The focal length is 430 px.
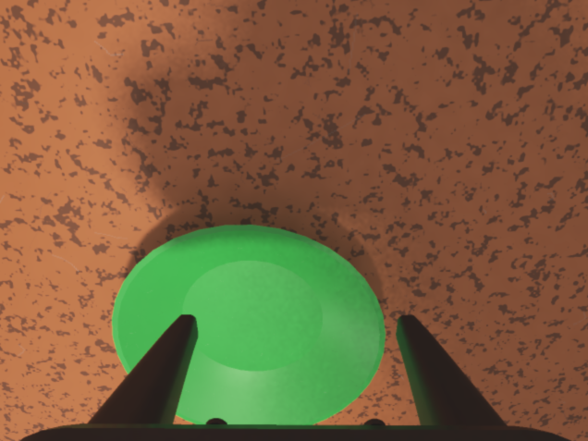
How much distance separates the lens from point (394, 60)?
0.185 metres

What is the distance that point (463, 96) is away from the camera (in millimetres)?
192

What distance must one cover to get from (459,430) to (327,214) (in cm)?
14.2

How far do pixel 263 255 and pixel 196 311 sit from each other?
0.055 metres

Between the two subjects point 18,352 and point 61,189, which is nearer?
point 61,189

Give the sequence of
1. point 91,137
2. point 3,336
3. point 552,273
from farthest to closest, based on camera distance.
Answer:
1. point 3,336
2. point 552,273
3. point 91,137

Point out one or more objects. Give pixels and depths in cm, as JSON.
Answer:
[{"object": "plate", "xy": [256, 324], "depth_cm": 24.6}]

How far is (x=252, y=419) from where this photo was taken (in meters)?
0.259

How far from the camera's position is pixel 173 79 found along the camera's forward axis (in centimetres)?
18.9

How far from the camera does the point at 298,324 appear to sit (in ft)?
0.808

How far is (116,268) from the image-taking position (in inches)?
9.22

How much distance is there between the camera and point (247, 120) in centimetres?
19.7

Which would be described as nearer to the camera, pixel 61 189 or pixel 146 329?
pixel 61 189

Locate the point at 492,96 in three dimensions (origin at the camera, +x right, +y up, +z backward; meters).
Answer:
(0.089, 0.055, -0.191)

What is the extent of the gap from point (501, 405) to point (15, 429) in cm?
32.9

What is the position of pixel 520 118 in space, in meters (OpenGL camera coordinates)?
(0.104, 0.047, -0.196)

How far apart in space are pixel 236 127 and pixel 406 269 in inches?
4.64

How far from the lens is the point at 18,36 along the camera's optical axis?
0.595ft
